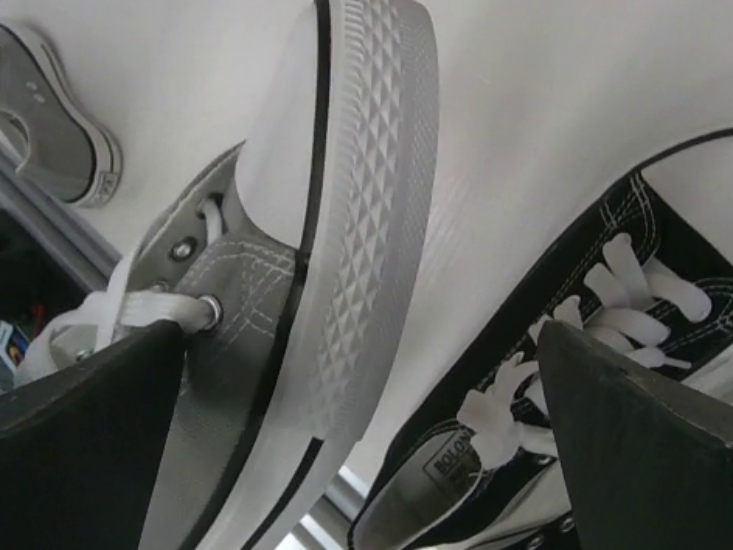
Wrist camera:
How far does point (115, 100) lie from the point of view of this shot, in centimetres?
51.0 centimetres.
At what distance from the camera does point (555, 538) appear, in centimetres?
25.1 centimetres.
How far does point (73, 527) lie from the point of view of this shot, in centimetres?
9.5 centimetres.
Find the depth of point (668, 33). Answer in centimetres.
28.0 centimetres.
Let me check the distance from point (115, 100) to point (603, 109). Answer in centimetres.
39.9 centimetres.
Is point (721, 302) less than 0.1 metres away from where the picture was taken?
No.
